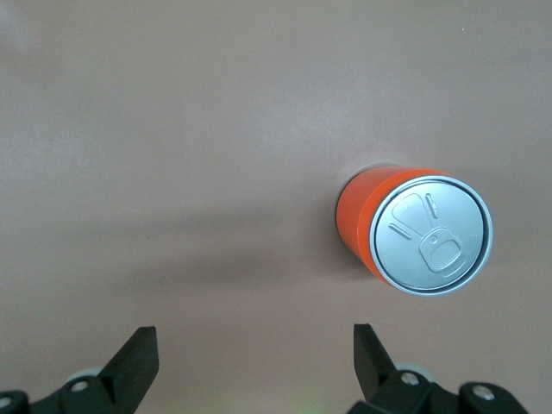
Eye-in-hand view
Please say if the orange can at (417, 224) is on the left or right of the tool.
right
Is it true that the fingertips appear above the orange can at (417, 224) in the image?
no
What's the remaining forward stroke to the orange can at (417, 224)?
272 millimeters
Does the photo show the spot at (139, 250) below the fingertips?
no
